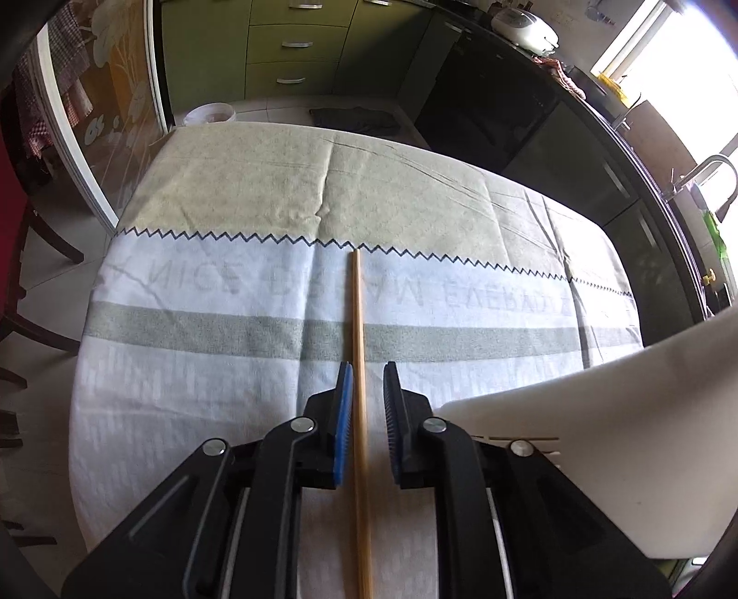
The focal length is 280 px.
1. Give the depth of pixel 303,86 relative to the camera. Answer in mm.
1157 millimetres from the camera.
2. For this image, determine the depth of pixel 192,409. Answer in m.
It's 0.119 metres away.
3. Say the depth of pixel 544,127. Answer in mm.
Its depth is about 681 millimetres.
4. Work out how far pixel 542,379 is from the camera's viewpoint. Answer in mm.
183 millimetres.
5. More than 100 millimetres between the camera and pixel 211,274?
yep
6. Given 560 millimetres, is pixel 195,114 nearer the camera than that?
nope
